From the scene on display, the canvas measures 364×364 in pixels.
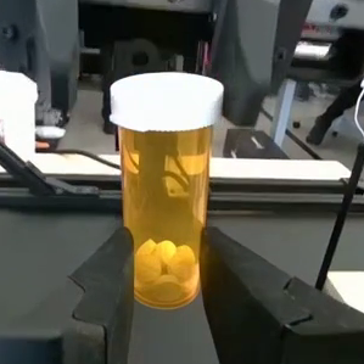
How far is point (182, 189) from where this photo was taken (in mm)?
97

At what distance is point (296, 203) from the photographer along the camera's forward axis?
0.596 m

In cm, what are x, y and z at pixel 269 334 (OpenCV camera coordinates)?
(1.4, 2.4, 6.6)

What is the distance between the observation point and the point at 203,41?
16.6 cm

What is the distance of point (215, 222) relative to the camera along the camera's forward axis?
21.60 inches

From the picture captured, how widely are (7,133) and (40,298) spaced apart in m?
1.930

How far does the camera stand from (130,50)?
0.166m

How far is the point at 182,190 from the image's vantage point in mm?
97

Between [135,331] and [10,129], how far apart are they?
1971mm

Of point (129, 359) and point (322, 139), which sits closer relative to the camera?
point (129, 359)

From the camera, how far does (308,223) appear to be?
0.575 meters

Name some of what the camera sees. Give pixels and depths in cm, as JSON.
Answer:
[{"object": "amber medicine bottle", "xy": [167, 191], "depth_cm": 9.7}]

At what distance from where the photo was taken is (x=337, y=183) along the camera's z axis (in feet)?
2.157

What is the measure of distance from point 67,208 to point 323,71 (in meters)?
0.420

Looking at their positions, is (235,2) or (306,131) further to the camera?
(306,131)

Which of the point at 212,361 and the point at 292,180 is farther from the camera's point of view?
the point at 292,180

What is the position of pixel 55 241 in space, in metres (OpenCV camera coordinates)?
(-0.155, 0.073, 0.465)
